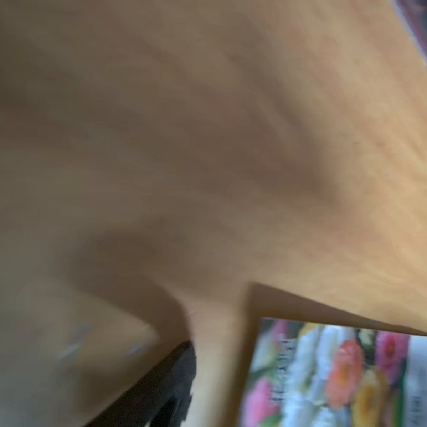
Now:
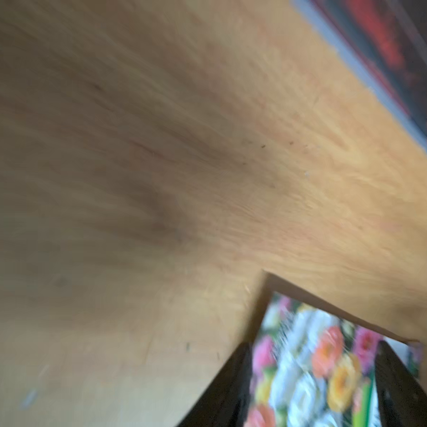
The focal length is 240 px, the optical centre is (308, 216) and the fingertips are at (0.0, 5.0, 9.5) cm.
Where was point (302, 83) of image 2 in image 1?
[395, 89]
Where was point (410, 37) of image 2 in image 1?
out of view
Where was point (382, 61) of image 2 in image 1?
out of view
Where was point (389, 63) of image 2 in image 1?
out of view
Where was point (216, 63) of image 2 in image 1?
[329, 55]
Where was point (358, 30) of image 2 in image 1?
out of view
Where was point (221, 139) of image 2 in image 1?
[324, 129]
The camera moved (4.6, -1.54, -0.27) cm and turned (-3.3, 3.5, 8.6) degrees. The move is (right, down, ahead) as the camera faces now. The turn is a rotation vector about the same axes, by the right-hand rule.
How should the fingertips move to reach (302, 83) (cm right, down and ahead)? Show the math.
Same point in image 1: (395, 89)
Lens distortion: small
Without the rotation = (395, 89) rotated by (3.3, -3.5, -8.6) degrees = (360, 62)
Disparity in x = 360 - 302 = 58 px
Pixels from centre = 360 - 308 = 52 px
Depth = (focal length * move right - pixels from centre * move ahead) / disparity = (240 * 4.6 - 52 * (-0.27)) / 58 = (1104 - (-14.04)) / 58 = 1118.04 / 58 = 19.3 cm
Right of the camera: about -0.5 cm
Down from the camera: about -10.0 cm
From the fingertips = (right, down, depth) - fingertips = (-0.5, -10.0, 19.3) - (0.0, 5.0, 9.5) = (-0.5, -15.0, 9.8) cm
Between the fingers? no
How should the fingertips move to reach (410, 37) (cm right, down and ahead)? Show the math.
Same point in image 1: out of view, so can't triangulate
Estimated depth: about 21.9 cm
Right of the camera: about 9.3 cm
Down from the camera: about -15.4 cm
From the fingertips = (right, down, depth) - fingertips = (9.3, -15.4, 21.9) - (0.0, 5.0, 9.5) = (9.3, -20.4, 12.4) cm
Between the fingers? no
